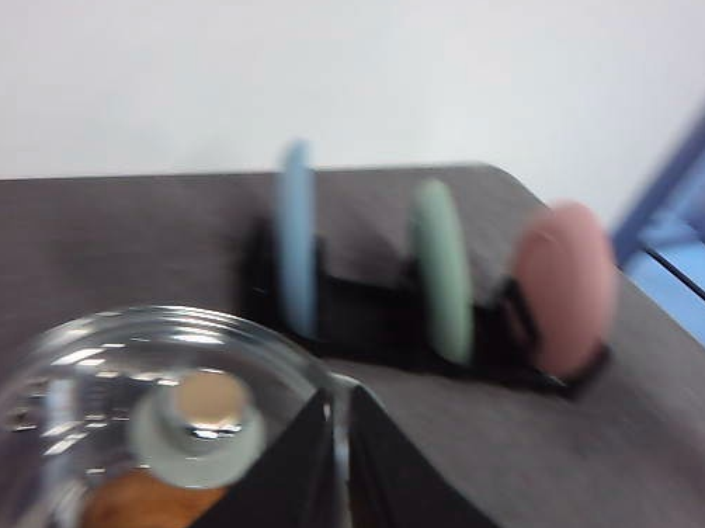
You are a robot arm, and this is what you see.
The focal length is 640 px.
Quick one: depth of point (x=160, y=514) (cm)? 38.6 centimeters
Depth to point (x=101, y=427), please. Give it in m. 0.443 meters
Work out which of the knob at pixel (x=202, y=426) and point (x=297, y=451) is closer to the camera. point (x=297, y=451)
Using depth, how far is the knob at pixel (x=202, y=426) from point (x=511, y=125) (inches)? 39.3 inches
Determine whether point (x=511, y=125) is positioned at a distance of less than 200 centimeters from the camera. yep
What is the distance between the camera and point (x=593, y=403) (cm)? 77.0 centimeters
